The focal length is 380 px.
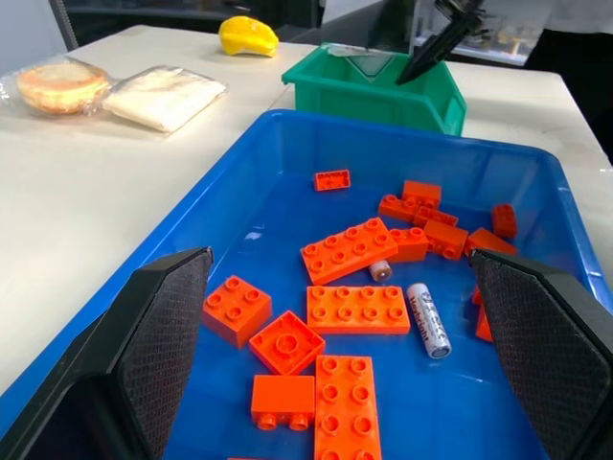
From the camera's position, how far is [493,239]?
271 millimetres

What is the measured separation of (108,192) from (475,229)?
316 mm

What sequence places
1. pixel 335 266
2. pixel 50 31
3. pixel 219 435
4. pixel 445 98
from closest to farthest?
pixel 219 435
pixel 335 266
pixel 445 98
pixel 50 31

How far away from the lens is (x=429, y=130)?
0.309 meters

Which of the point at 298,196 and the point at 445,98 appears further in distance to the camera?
the point at 445,98

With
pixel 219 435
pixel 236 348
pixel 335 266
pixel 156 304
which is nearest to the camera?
pixel 156 304

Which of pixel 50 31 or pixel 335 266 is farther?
pixel 50 31

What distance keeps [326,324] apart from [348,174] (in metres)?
0.156

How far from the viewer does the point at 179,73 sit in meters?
0.486

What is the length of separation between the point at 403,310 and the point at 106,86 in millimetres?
428

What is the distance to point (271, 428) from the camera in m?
0.182

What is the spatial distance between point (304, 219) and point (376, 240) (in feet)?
0.236

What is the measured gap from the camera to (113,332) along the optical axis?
0.061 meters

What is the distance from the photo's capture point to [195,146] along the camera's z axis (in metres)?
0.402

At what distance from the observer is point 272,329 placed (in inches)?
8.39

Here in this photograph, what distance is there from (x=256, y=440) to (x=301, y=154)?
9.21 inches

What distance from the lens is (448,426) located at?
185mm

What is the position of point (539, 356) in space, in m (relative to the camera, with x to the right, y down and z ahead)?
(0.045, 0.024, 0.071)

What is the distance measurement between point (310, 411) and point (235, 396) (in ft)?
0.141

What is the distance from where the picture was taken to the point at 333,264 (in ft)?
0.816

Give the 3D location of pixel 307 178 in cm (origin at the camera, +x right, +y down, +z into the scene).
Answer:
(0.3, -4.9, 34.5)

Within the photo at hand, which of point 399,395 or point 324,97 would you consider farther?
point 324,97

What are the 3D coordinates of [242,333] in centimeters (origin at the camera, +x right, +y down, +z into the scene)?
(-3.4, 5.6, 20.9)
